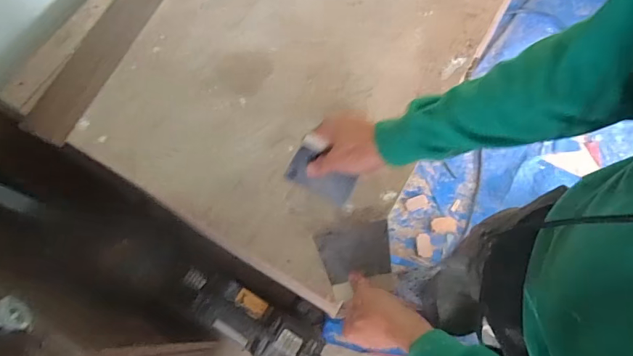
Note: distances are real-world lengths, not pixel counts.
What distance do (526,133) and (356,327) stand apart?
290 mm

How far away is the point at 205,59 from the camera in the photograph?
717mm

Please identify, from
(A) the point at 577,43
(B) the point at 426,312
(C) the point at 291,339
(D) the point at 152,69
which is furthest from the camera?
(B) the point at 426,312

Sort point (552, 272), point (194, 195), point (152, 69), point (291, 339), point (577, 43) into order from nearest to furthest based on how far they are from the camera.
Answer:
point (577, 43)
point (552, 272)
point (194, 195)
point (152, 69)
point (291, 339)

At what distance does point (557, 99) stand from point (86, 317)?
1.07 meters

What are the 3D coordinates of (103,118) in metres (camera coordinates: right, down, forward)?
(-0.348, -0.098, 0.683)

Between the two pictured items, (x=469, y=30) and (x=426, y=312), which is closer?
(x=469, y=30)

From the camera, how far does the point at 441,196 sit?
1.40m

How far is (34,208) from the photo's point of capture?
4.045 ft

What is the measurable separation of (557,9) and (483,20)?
125.1cm

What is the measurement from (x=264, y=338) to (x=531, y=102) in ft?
2.63

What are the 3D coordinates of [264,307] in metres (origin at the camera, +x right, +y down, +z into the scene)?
(-0.128, 0.319, 1.029)

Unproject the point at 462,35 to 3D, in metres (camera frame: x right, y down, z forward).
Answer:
(0.252, -0.245, 0.722)

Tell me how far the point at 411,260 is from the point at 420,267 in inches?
1.40

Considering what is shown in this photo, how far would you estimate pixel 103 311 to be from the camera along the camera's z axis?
3.458ft

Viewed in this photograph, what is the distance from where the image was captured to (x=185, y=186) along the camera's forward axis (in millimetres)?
647

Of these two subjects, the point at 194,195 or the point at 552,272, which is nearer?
the point at 552,272

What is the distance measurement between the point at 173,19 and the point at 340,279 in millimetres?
542

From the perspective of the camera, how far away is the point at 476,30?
0.72 metres

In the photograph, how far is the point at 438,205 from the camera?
4.572 ft

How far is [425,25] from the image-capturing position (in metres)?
0.73

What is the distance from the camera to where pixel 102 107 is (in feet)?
2.27

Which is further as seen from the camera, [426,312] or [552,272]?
[426,312]
